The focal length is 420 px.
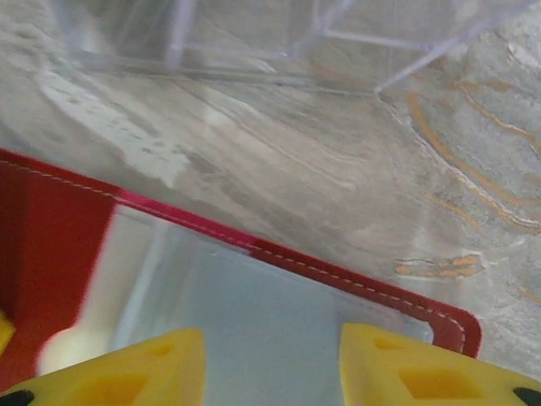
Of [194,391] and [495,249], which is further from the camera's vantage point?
[495,249]

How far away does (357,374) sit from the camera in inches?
3.14

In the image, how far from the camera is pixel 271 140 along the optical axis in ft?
0.40

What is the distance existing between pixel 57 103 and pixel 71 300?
59mm

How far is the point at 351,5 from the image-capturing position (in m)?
0.12

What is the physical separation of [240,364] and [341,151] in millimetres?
66

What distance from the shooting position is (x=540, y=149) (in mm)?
118

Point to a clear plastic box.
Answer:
[300, 4]

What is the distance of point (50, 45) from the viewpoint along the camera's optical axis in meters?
0.13

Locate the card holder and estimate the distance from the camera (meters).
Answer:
(247, 304), 0.119 meters

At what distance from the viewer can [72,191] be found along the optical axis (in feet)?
0.40

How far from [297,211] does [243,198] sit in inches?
0.64

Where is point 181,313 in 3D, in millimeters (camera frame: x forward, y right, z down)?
(120, -25, 31)

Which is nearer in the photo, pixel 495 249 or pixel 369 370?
pixel 369 370

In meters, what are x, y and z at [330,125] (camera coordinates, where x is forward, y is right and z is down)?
(0.121, 0.017, -0.023)

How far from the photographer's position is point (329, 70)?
0.12 metres

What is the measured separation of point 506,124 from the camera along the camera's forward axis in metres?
0.12

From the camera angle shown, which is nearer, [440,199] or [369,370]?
[369,370]
